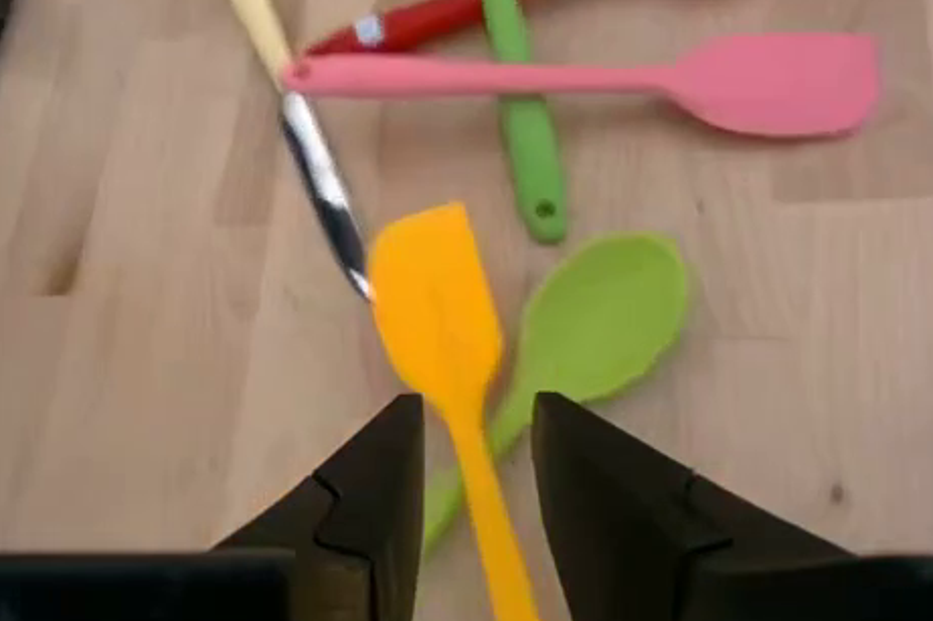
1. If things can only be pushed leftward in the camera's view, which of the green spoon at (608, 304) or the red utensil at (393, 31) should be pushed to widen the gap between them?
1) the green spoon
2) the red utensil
2
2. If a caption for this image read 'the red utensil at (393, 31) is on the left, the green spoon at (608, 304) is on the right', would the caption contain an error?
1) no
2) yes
1
